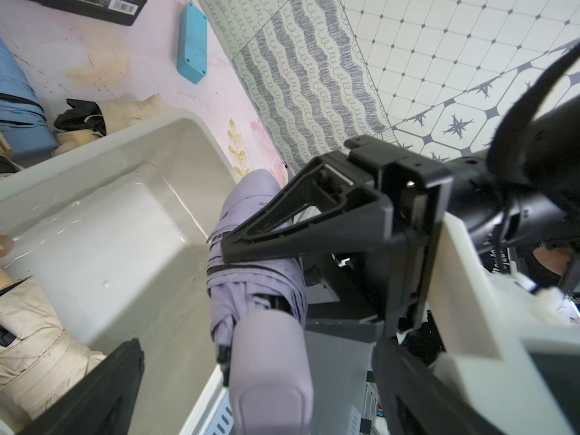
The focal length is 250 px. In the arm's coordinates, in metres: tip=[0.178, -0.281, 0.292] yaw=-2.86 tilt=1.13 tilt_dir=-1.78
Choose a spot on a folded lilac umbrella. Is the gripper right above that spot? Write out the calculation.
Folded lilac umbrella: at (256, 290)
Going straight down, the gripper lands at: (258, 354)
Gap right in the image ≈ 0.004 m
Gap up in the image ≈ 0.025 m
Image right, in the arm's axes = (cos(yaw), sin(yaw)) = (cos(-2.86), sin(-2.86)) = (-0.961, -0.278)
Image up, in the arm's axes = (-sin(yaw), cos(yaw)) = (0.278, -0.961)
Move = gap right × image right + gap up × image up = 0.004 × (-0.961, -0.278) + 0.025 × (0.278, -0.961) = (0.003, -0.025) m
New position = tip + move = (0.178, -0.281) + (0.003, -0.025) = (0.181, -0.306) m
Length of the move = √(0.003² + (-0.025)²) = 0.025 m
Lined up (within 0.02 m)? 0.025 ≥ 0.02, so no
